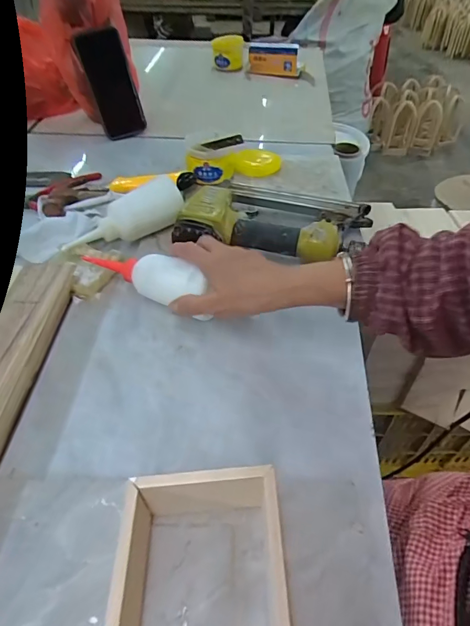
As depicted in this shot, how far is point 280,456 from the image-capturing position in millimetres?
349

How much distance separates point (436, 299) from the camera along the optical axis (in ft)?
1.02

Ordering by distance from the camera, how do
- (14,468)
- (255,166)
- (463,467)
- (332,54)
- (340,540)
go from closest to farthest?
(340,540)
(14,468)
(255,166)
(463,467)
(332,54)

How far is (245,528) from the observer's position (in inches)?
12.00

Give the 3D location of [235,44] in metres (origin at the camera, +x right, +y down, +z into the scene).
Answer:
(0.001, -0.686, 1.032)

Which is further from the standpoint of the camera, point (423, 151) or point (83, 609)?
point (423, 151)

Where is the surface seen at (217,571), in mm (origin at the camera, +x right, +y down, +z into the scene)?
(-12, 183, 286)

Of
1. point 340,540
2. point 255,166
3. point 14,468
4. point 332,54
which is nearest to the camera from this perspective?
point 340,540

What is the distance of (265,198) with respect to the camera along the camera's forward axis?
1.835 feet

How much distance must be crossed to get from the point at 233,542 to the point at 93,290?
12.54 inches

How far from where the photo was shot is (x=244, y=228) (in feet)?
1.61

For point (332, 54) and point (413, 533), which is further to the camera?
point (332, 54)

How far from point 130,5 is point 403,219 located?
184.7 centimetres

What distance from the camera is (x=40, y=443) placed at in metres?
0.36

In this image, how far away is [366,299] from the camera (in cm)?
34.3

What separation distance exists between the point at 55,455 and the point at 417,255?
0.35 meters

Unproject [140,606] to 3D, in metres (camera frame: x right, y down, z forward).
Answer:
(-0.064, 0.199, 0.274)

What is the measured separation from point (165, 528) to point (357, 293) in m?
0.24

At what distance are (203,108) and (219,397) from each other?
1024 millimetres

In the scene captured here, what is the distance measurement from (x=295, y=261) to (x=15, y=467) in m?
0.36

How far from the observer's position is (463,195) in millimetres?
1343

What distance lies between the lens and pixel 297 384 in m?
0.40

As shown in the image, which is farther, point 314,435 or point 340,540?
point 314,435
